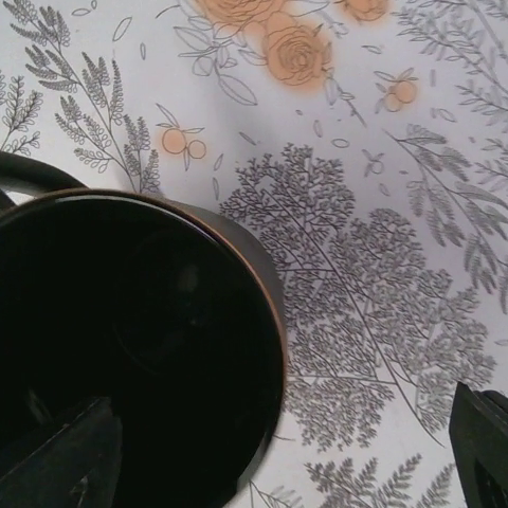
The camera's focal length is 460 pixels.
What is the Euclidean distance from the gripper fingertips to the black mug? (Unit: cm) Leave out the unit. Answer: 12.9
